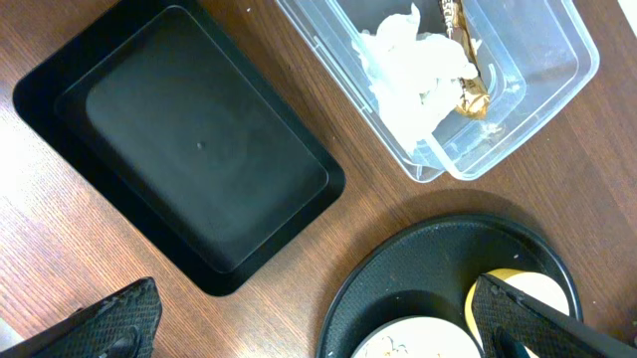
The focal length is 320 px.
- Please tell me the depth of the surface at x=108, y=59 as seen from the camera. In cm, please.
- Its depth is about 32.4 cm.
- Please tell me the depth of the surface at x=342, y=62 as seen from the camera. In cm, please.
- Its depth is about 35.9 cm.
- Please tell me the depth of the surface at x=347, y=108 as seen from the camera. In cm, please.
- Its depth is about 37.1 cm.
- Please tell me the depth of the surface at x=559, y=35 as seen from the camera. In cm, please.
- Its depth is about 31.4 cm.
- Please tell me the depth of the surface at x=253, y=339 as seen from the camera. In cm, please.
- Its depth is about 37.3 cm.
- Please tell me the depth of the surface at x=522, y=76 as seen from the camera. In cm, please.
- Its depth is about 38.6 cm.
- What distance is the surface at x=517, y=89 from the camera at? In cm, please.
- About 39.4 cm from the camera.
